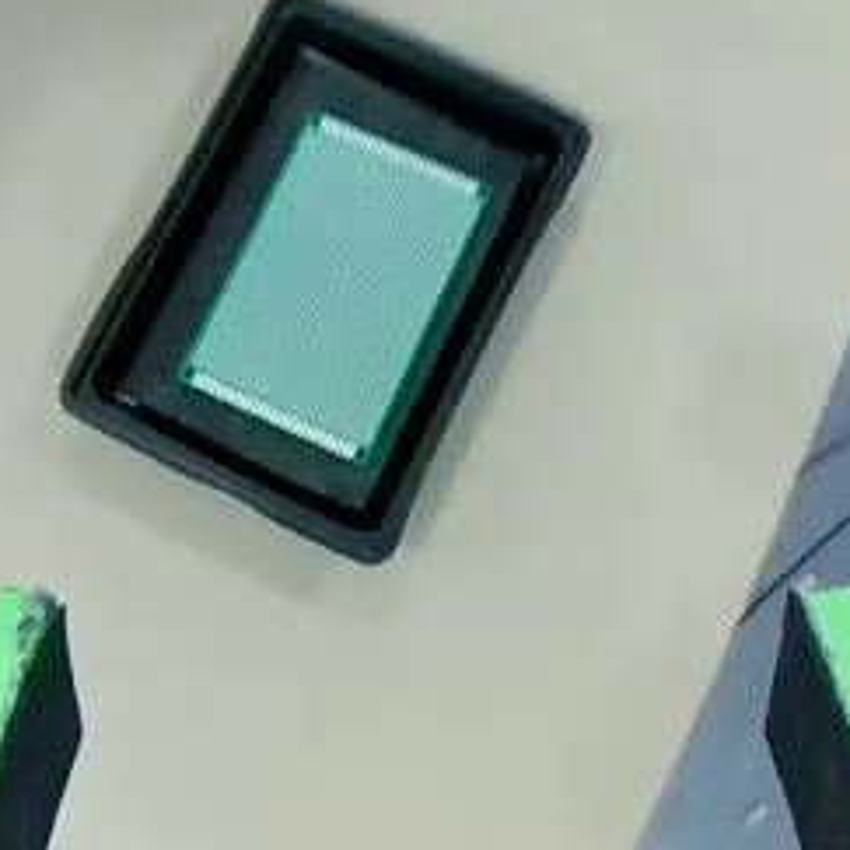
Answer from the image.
the black tray end-to-end length: 0.188 m
the black tray width estimate: 0.133 m
